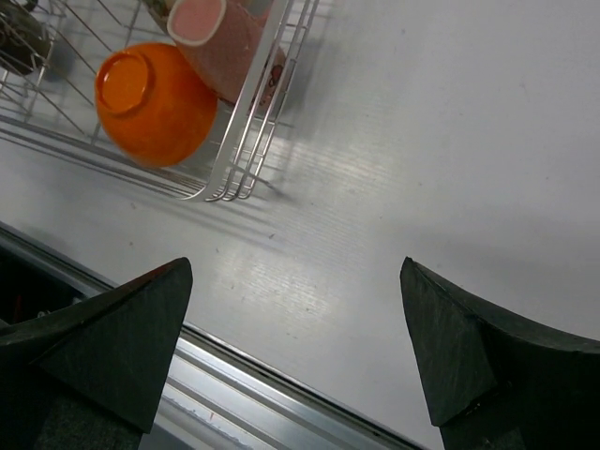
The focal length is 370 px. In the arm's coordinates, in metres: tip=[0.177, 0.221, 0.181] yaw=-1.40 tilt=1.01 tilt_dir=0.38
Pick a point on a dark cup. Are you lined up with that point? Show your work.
Dark cup: at (23, 37)
Where the gripper would land if it went straight down: (370, 265)
Gap right in the picture ≈ -0.354 m
Gap up in the picture ≈ 0.242 m
Picture right, in the arm's axes = (cos(yaw), sin(yaw)) = (cos(-1.40), sin(-1.40)) = (0.170, -0.985)
Picture up, in the arm's axes = (-sin(yaw), cos(yaw)) = (0.985, 0.170)
Move = gap right × picture right + gap up × picture up = -0.354 × (0.170, -0.985) + 0.242 × (0.985, 0.170) = (0.178, 0.390) m
New position = tip + move = (0.177, 0.221) + (0.178, 0.390) = (0.355, 0.611) m
Length of the move = √(0.178² + 0.390²) = 0.429 m
Lined up (within 0.02 m)? 0.429 ≥ 0.02, so no
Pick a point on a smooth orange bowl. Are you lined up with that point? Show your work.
Smooth orange bowl: at (155, 107)
Where the gripper would land if it went straight down: (370, 265)
Gap right in the picture ≈ -0.160 m
Gap up in the picture ≈ 0.129 m
Picture right, in the arm's axes = (cos(yaw), sin(yaw)) = (cos(-1.40), sin(-1.40)) = (0.170, -0.985)
Picture up, in the arm's axes = (-sin(yaw), cos(yaw)) = (0.985, 0.170)
Move = gap right × picture right + gap up × picture up = -0.160 × (0.170, -0.985) + 0.129 × (0.985, 0.170) = (0.100, 0.180) m
New position = tip + move = (0.177, 0.221) + (0.100, 0.180) = (0.277, 0.401) m
Length of the move = √(0.100² + 0.180²) = 0.206 m
Lined up (within 0.02 m)? 0.206 ≥ 0.02, so no
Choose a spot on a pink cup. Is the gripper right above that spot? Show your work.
Pink cup: at (216, 33)
Where the gripper would land if it went straight down: (370, 265)
Gap right in the picture ≈ -0.080 m
Gap up in the picture ≈ 0.156 m
Picture right, in the arm's axes = (cos(yaw), sin(yaw)) = (cos(-1.40), sin(-1.40)) = (0.170, -0.985)
Picture up, in the arm's axes = (-sin(yaw), cos(yaw)) = (0.985, 0.170)
Move = gap right × picture right + gap up × picture up = -0.080 × (0.170, -0.985) + 0.156 × (0.985, 0.170) = (0.140, 0.105) m
New position = tip + move = (0.177, 0.221) + (0.140, 0.105) = (0.317, 0.326) m
Length of the move = √(0.140² + 0.105²) = 0.175 m
Lined up (within 0.02 m)? 0.175 ≥ 0.02, so no
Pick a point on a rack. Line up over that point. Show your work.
Rack: at (49, 117)
Where the gripper would land if it went straight down: (370, 265)
Gap right in the picture ≈ -0.384 m
Gap up in the picture ≈ 0.177 m
Picture right, in the arm's axes = (cos(yaw), sin(yaw)) = (cos(-1.40), sin(-1.40)) = (0.170, -0.985)
Picture up, in the arm's axes = (-sin(yaw), cos(yaw)) = (0.985, 0.170)
Move = gap right × picture right + gap up × picture up = -0.384 × (0.170, -0.985) + 0.177 × (0.985, 0.170) = (0.109, 0.408) m
New position = tip + move = (0.177, 0.221) + (0.109, 0.408) = (0.286, 0.629) m
Length of the move = √(0.109² + 0.408²) = 0.422 m
Lined up before the move (within 0.02 m)? 0.422 ≥ 0.02, so no
